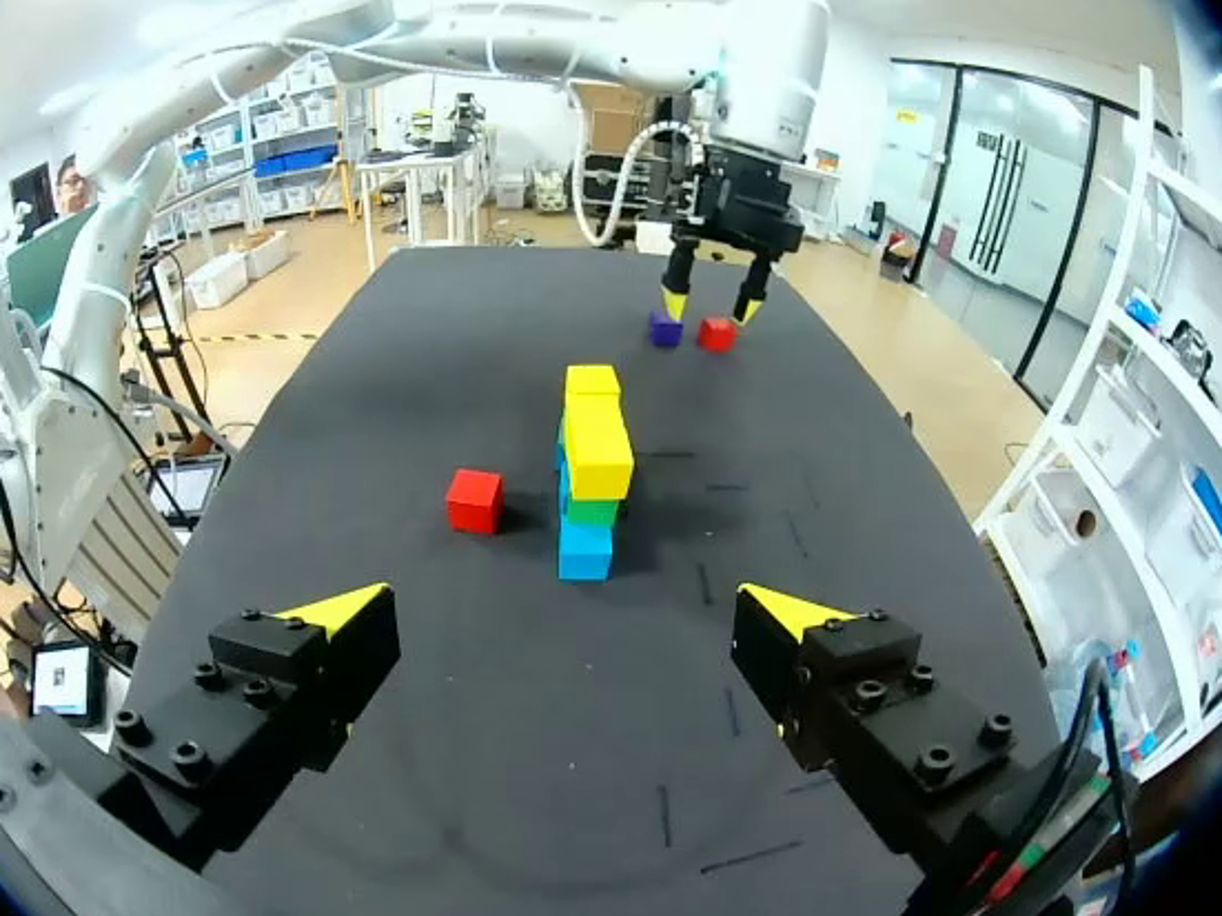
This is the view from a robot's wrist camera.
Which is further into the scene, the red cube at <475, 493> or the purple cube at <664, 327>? It's the purple cube.
